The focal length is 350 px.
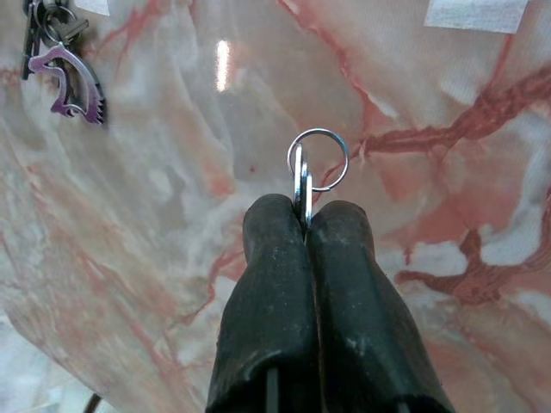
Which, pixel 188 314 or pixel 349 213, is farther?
pixel 188 314

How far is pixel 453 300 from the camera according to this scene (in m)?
0.175

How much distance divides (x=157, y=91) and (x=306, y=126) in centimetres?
10.2

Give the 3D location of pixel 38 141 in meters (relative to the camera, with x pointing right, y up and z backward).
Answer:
(-0.221, 0.060, -0.320)

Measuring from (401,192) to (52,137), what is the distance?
0.297 metres

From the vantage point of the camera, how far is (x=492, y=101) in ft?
0.430

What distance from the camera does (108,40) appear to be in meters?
0.219

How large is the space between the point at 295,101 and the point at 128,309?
310 mm

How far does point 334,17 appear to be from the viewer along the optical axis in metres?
0.147

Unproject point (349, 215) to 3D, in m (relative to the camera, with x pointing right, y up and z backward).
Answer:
(0.018, -0.002, -0.088)

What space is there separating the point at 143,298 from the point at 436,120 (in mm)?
311

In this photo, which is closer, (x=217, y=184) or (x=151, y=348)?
(x=217, y=184)

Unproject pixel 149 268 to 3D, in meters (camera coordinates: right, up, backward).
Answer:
(-0.116, -0.056, -0.313)

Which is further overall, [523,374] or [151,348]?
[151,348]

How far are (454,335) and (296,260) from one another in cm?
15.5

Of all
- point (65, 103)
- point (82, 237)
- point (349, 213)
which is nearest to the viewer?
point (349, 213)

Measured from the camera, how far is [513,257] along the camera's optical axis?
15.2 centimetres

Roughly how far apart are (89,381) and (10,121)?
449 millimetres

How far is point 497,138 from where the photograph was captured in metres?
0.136

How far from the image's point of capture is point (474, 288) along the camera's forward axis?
0.167m

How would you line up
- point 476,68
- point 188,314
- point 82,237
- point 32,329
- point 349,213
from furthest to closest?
point 32,329, point 82,237, point 188,314, point 476,68, point 349,213

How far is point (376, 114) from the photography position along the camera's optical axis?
0.155 metres

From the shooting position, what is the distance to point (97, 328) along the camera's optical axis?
449 millimetres
